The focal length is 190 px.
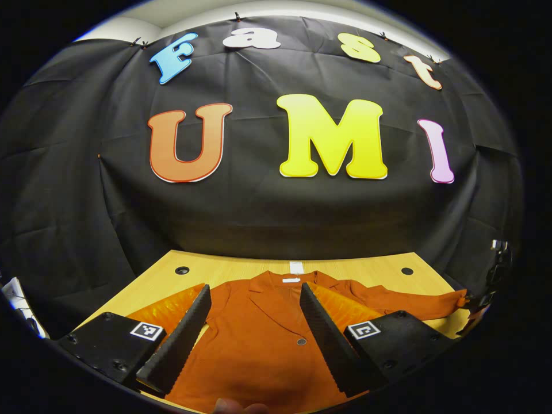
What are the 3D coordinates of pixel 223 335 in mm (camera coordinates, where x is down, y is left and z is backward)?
(326, 107, -303)

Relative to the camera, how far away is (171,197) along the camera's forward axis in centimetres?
58.7

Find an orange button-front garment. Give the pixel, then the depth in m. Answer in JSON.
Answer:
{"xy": [260, 345], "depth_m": 0.279}

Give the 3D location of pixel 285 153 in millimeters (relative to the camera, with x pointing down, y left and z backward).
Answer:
(-187, -31, -542)

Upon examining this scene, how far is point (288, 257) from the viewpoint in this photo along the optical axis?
685 mm

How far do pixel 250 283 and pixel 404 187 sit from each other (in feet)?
2.156

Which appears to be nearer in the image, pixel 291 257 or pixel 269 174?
pixel 269 174

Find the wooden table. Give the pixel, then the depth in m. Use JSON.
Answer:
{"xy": [231, 268], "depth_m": 0.634}

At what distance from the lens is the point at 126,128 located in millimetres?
503

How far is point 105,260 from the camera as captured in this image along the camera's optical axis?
51.8cm

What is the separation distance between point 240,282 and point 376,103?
84.5 cm

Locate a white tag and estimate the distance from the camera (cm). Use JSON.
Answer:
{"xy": [296, 267], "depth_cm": 64.3}

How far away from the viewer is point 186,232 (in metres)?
0.664

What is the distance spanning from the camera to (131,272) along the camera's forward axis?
62.6 centimetres

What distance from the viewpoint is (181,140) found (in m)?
0.544

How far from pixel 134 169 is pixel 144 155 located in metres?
0.074

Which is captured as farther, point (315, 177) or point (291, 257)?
point (291, 257)

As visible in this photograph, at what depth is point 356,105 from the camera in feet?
1.601

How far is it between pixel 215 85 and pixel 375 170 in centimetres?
64.7
